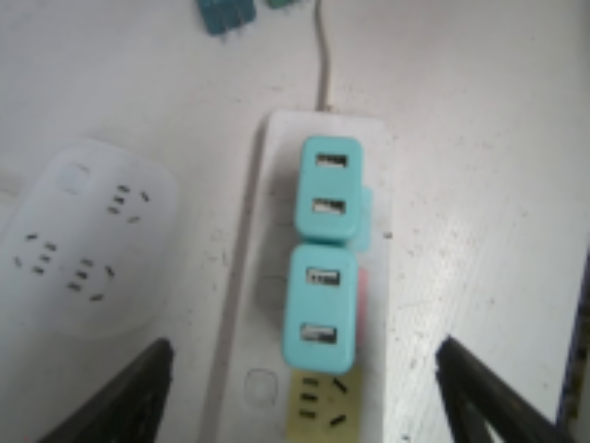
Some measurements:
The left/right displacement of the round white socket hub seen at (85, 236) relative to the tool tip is 12.2 centimeters left.
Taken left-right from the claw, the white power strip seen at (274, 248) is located 1.4 centimeters left.
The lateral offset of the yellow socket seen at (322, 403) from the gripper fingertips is 1.0 centimeters right.
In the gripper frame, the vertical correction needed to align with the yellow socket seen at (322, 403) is 5.2 centimeters down.
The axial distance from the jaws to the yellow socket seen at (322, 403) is 1.2 centimeters.
